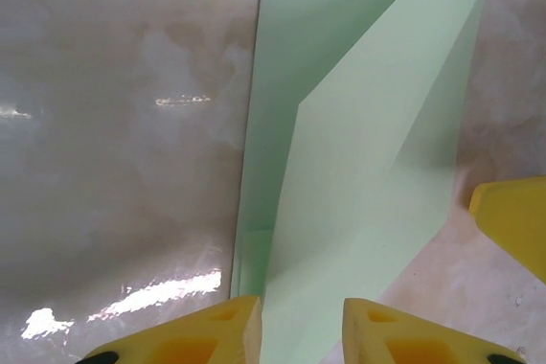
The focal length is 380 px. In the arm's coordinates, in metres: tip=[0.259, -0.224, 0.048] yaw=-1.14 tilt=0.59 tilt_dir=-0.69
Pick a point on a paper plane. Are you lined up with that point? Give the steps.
Paper plane: pixel (364, 155)
Where the gripper would land: (247, 262)
Gap right in the image ≈ 0.045 m
Gap up in the image ≈ 0.032 m
Image right, in the arm's axes = (cos(yaw), sin(yaw)) = (cos(-1.14), sin(-1.14)) = (0.418, -0.909)
Image up, in the arm's axes = (-sin(yaw), cos(yaw)) = (0.909, 0.418)
Move = gap right * image right + gap up * image up = 0.045 * (0.418, -0.909) + 0.032 * (0.909, 0.418) = (0.048, -0.028) m
Goal = tip + move = (0.259, -0.224) + (0.048, -0.028) = (0.307, -0.252) m
Length of the move = sqrt(0.048^2 + (-0.028)^2) = 0.056 m
Lined up (within 0.02 m)? 0.056 >= 0.02, so no
